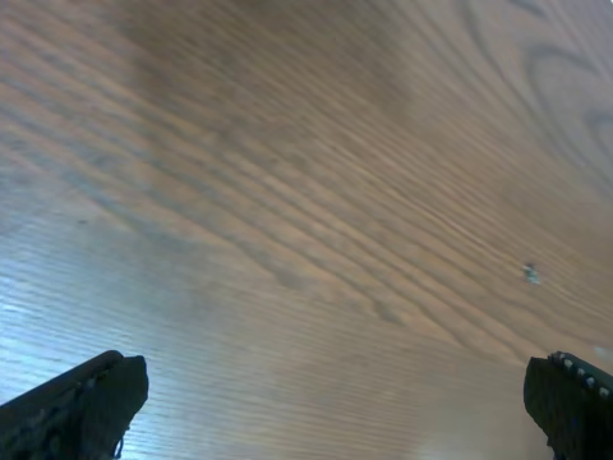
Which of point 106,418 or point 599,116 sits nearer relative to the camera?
point 106,418

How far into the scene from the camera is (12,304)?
0.707 feet

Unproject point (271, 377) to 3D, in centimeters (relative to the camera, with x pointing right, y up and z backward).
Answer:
(-2.3, -9.9, -27.9)

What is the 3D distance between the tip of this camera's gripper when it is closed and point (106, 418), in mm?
48

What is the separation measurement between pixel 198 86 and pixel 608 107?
0.391 m

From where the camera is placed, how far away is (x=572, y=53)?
0.353 metres

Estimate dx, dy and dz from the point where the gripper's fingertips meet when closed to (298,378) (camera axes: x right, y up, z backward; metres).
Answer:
(-0.012, -0.069, -0.193)

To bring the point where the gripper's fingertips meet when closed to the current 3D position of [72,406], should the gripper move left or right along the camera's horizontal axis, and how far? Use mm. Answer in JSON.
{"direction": "left", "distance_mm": 49}

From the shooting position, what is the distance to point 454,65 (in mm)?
302

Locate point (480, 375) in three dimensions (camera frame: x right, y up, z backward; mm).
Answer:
(159, -132, -364)

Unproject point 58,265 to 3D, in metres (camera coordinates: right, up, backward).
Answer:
(-0.126, -0.018, -0.221)

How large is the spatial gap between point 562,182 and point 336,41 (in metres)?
0.259

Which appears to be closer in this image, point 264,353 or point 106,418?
point 106,418

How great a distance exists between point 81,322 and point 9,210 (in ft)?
0.217

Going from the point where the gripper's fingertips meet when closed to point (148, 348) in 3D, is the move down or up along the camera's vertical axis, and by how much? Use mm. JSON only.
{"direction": "down", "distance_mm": 34}

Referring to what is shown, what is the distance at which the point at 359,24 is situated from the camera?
267mm

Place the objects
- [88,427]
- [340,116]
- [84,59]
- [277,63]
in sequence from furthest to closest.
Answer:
1. [340,116]
2. [277,63]
3. [84,59]
4. [88,427]

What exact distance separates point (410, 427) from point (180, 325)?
21.3 centimetres

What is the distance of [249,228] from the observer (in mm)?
258

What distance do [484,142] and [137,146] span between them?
25.5 cm

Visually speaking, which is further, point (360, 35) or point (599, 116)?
point (599, 116)

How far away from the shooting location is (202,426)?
0.869ft

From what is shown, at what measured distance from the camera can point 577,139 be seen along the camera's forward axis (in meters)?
0.373

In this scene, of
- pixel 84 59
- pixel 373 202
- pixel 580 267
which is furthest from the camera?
pixel 580 267

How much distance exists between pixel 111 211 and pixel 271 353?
0.131 metres

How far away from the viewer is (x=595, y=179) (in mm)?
393

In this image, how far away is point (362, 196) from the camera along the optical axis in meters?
0.287
